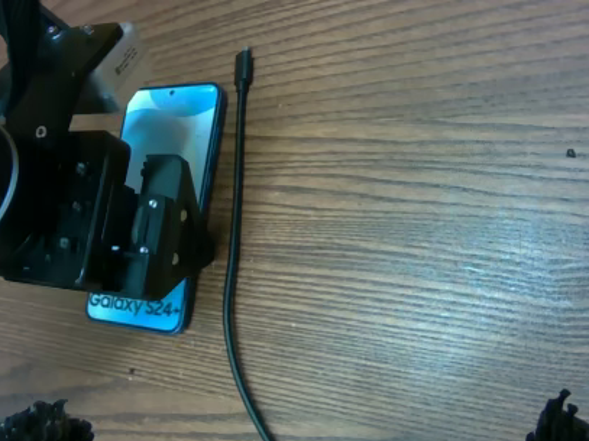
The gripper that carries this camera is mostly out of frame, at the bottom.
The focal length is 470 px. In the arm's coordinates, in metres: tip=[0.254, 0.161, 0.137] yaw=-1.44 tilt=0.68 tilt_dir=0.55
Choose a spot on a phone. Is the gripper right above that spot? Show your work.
Phone: at (174, 114)
Spot straight below the gripper: (402, 381)
Offset right in the image ~ -0.138 m
Offset up in the image ~ 0.162 m
Image right, in the arm's axes = (cos(yaw), sin(yaw)) = (cos(-1.44), sin(-1.44)) = (0.130, -0.991)
Image up, in the arm's axes = (-sin(yaw), cos(yaw)) = (0.991, 0.130)
Move = offset right * image right + offset up * image up = -0.138 * (0.130, -0.991) + 0.162 * (0.991, 0.130) = (0.143, 0.158) m
Target = tip + move = (0.254, 0.161) + (0.143, 0.158) = (0.397, 0.319) m
Distance to move = sqrt(0.143**2 + 0.158**2) = 0.213 m
Lined up (within 0.02 m)? 0.213 >= 0.02, so no
